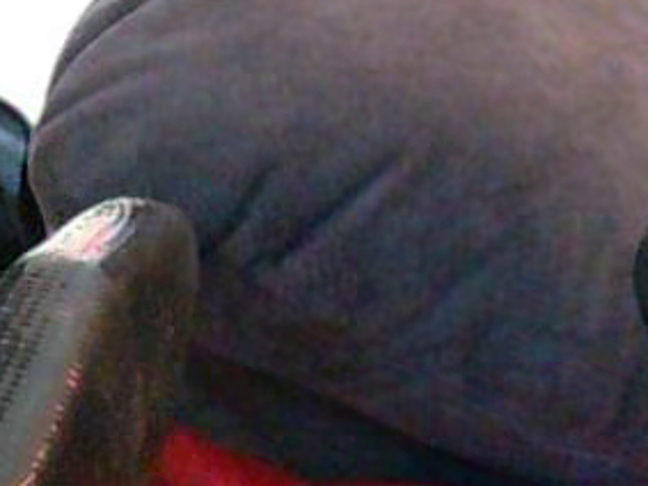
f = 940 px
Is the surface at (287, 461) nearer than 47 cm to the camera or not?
yes
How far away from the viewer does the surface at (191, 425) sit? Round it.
31 cm
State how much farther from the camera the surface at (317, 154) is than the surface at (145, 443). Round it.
15 cm
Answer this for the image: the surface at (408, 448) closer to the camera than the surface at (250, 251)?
no
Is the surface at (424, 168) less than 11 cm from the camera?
no
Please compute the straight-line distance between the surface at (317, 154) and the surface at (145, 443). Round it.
15 cm
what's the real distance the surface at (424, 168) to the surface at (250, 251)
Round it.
5 cm
